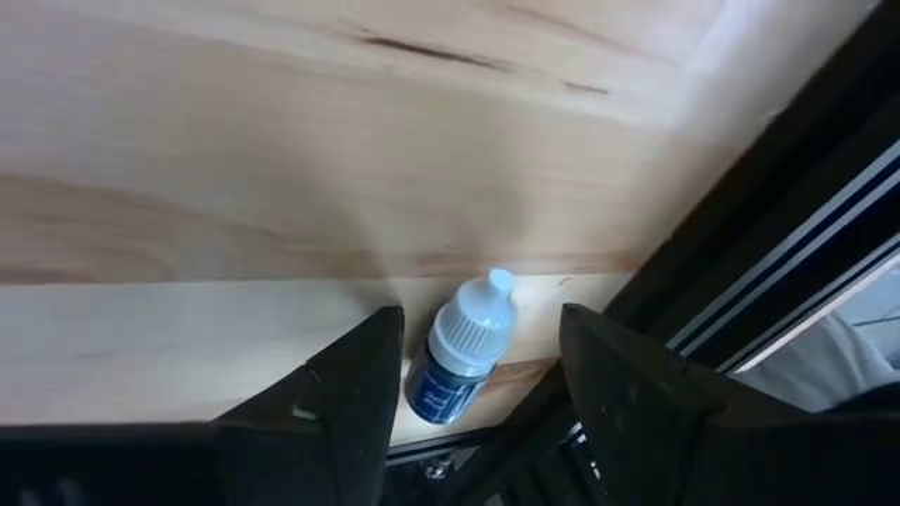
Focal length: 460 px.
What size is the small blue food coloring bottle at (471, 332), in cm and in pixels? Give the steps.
True size ≈ 4.4 cm
Edge pixels: (418, 415), (509, 273)
Size in the image = √((509 − 418)² + (415 − 273)²) = 169 px
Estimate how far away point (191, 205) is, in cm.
7.2
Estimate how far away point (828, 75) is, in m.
0.102
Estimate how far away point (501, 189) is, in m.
0.094
